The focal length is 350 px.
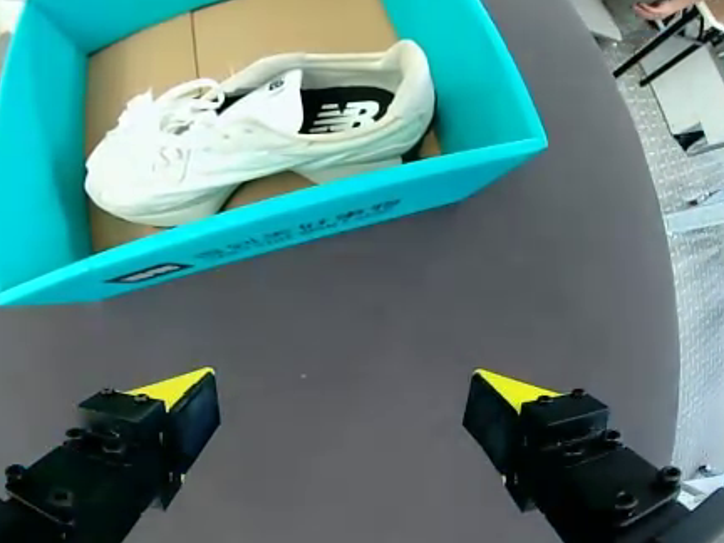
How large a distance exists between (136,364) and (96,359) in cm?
5.2

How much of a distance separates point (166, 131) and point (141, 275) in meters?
0.103

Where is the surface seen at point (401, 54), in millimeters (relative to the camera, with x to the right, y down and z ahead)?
(27, -137, 193)

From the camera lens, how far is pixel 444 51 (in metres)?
0.236

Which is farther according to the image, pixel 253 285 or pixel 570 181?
pixel 570 181

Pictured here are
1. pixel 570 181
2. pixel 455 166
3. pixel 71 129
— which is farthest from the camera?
pixel 570 181

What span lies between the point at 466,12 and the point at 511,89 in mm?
69

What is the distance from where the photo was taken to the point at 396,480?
0.998 feet

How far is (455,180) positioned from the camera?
0.204m

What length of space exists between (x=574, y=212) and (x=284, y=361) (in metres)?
0.331

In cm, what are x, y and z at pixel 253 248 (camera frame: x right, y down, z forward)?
(-8.0, -1.6, 25.2)

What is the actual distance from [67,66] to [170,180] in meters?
0.236

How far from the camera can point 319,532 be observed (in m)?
0.295

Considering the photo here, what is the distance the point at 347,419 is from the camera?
0.988ft

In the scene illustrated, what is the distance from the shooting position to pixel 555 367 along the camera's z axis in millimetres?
324

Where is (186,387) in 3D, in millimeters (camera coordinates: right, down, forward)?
(-52, 36, 92)

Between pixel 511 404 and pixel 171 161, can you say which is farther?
pixel 171 161

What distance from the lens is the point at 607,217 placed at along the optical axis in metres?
0.336

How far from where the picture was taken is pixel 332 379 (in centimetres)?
30.1

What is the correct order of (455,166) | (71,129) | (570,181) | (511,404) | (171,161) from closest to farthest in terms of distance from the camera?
(511,404) → (455,166) → (171,161) → (71,129) → (570,181)

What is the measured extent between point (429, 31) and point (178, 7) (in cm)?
27.5

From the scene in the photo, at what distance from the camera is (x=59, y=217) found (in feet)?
0.729
